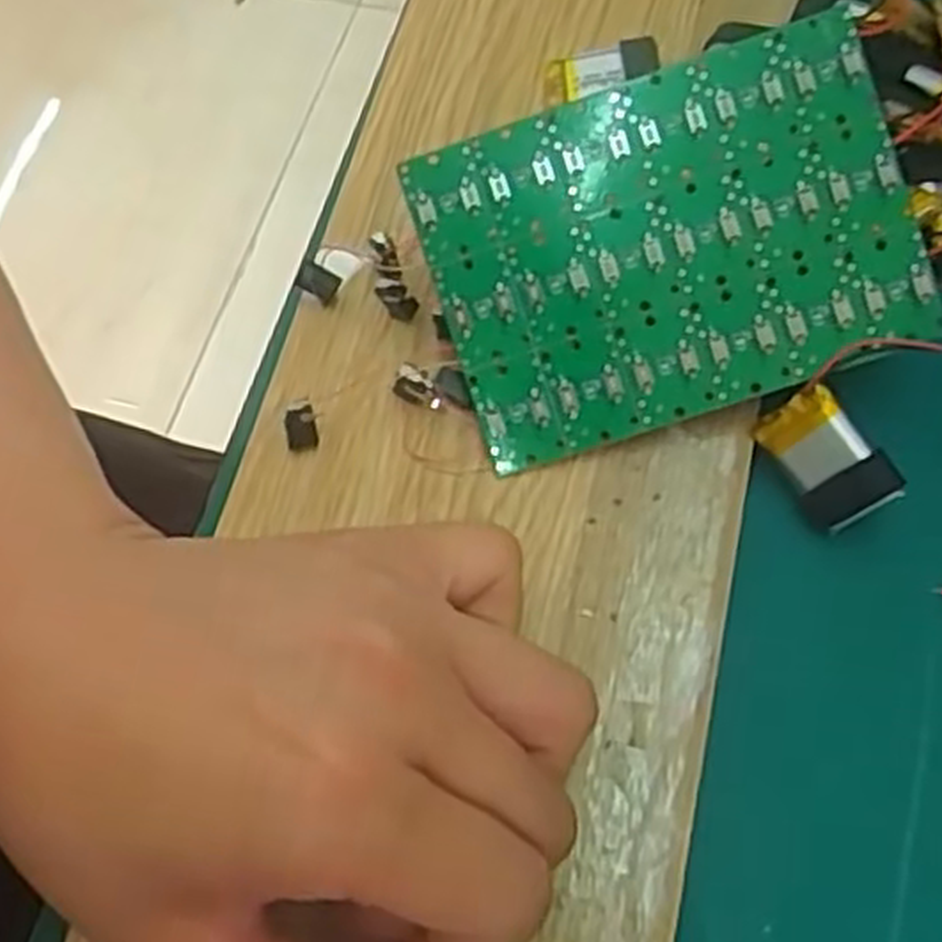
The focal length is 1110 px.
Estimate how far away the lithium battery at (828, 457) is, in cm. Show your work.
Opposite edges: (786, 398), (866, 516)
Actual size: about 3.3 cm
Apparent size = sqrt((866 - 786)^2 + (516 - 398)^2) = 143 px
Distance from the camera = focal length * actual size / apparent size = 1110 * 3.3 / 143 = 25.6 cm
